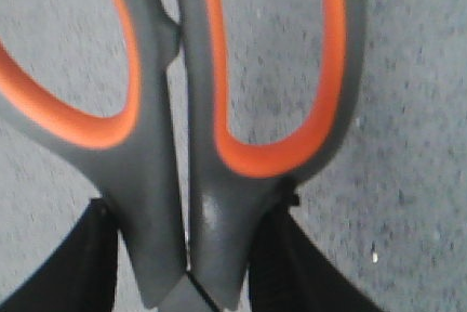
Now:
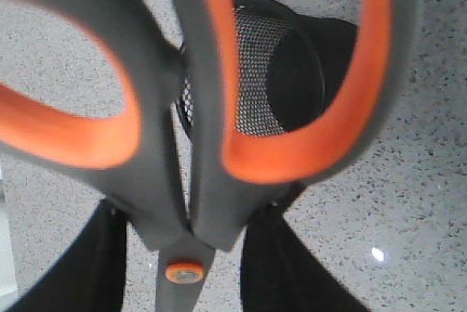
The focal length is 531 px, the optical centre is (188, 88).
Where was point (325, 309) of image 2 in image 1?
on the gripper
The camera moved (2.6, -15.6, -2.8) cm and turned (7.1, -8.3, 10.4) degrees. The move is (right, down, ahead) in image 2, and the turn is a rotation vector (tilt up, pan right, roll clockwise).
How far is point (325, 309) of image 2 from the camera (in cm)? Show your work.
In image 1: it moves with the camera, so can't triangulate
Depth by eye ≈ 7.4 cm
